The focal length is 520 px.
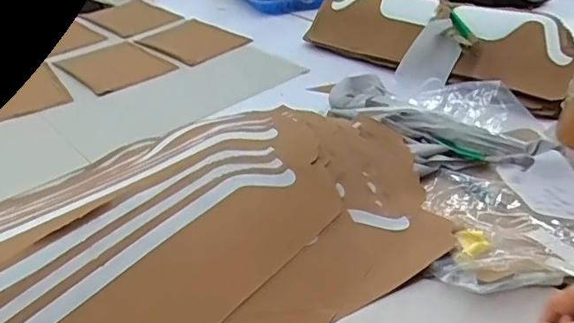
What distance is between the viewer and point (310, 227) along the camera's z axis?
48.4cm

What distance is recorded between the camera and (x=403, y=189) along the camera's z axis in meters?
0.552

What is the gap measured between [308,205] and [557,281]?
0.725 feet

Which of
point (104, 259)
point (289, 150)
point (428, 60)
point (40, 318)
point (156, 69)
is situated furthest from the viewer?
point (156, 69)

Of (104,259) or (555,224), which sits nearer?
(104,259)

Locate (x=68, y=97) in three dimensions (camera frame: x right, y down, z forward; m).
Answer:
(-0.340, -0.100, 0.809)

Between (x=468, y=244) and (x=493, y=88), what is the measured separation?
27.7 cm

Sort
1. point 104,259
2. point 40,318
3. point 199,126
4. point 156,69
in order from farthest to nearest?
point 156,69
point 199,126
point 104,259
point 40,318

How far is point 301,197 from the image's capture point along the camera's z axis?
50.4 cm

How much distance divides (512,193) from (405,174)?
10.9 centimetres

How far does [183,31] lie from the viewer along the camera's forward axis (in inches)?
42.86

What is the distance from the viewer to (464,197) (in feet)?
1.754

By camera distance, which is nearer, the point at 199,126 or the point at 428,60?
the point at 199,126

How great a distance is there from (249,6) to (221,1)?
0.145 m

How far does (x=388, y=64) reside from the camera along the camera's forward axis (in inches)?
32.47

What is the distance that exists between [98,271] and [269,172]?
0.601ft

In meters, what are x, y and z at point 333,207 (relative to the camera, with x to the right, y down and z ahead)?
(0.046, 0.045, 0.508)

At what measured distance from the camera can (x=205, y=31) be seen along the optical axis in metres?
1.070

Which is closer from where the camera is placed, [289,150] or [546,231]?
[546,231]

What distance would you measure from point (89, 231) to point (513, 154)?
0.449 meters

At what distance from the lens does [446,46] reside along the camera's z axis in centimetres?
76.2

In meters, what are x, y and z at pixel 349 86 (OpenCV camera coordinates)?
(0.092, -0.110, 0.766)

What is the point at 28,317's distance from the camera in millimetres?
375
